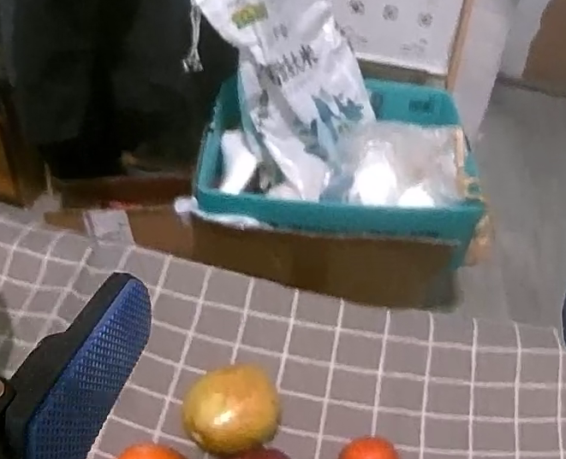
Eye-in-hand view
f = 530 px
- distance camera to the spot at 170,342: 441 millimetres
- real distance the spot at 135,20 to the spot at 510,114: 1210 millimetres
- distance from camera to the spot at 510,114: 1484 millimetres
- the spot at 157,414 depth from viewpoint: 394 millimetres
- the spot at 135,20 depth value: 693 millimetres
- the spot at 222,23 depth from viewpoint: 566 millimetres
- distance the spot at 222,23 to the spot at 558,177: 1074 millimetres
- the spot at 558,177 vs the spot at 379,416 farther: the spot at 558,177
